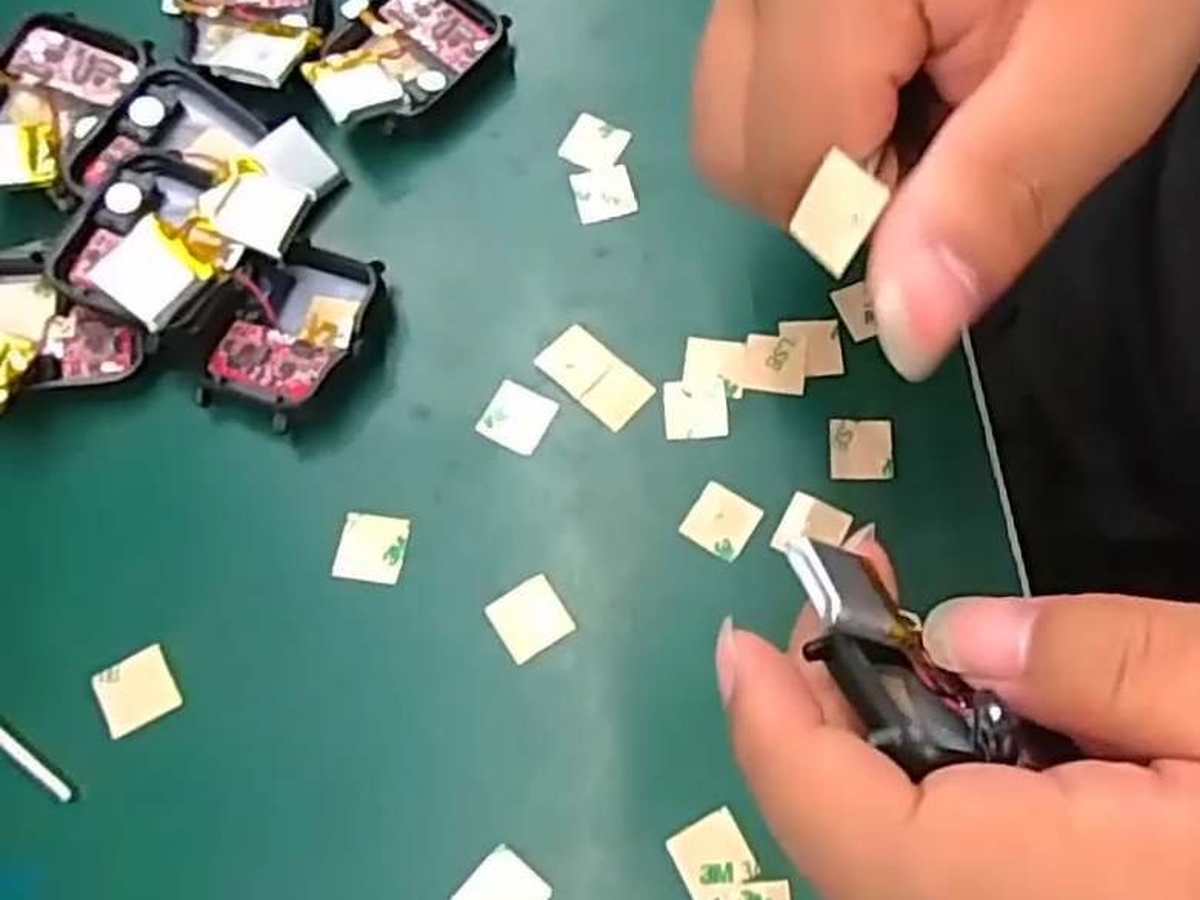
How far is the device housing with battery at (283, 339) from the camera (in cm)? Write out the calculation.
Endpoints: (346, 256), (274, 430)
Real span ≈ 4.6 cm
Span in the image = √((346 − 274)² + (430 − 256)²) = 188 px
Focal length ≈ 980 px
Distance = focal length × real span ÷ span in the image = 980 × 4.6 ÷ 188 = 24.0 cm
